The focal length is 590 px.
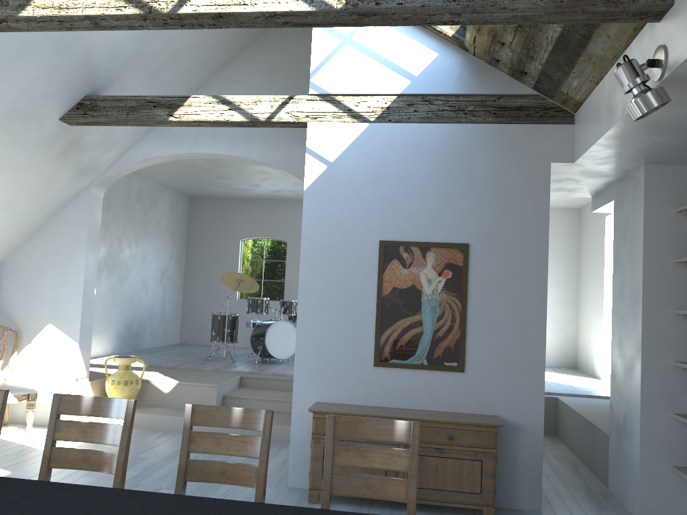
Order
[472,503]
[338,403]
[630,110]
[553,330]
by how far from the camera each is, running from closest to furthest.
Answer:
[630,110], [472,503], [338,403], [553,330]

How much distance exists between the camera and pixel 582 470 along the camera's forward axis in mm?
5897

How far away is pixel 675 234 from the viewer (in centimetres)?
466

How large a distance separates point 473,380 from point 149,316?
7275mm

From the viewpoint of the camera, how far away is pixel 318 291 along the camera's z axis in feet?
16.5

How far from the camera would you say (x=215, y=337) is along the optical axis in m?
9.37

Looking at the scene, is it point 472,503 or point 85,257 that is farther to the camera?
point 85,257

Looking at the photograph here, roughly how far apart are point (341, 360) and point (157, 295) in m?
6.74

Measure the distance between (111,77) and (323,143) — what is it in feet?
7.00

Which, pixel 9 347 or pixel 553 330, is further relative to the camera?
pixel 553 330

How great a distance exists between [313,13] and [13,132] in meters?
3.44

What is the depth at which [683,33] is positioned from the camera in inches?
109

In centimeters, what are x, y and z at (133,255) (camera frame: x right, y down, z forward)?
(-348, -4, 986)

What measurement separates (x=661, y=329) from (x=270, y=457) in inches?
144

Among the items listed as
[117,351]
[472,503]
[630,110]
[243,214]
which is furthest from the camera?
[243,214]

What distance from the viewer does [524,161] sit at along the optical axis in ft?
16.0

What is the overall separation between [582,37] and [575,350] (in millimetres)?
8155

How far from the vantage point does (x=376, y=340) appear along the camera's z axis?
194 inches

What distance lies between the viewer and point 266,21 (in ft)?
10.8

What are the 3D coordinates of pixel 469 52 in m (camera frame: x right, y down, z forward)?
(1.06, -1.71, 4.97)

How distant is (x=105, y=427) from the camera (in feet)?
10.3

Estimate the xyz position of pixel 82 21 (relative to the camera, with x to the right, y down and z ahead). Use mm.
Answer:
(-1502, -1355, 3419)

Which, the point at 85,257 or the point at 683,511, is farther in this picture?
the point at 85,257
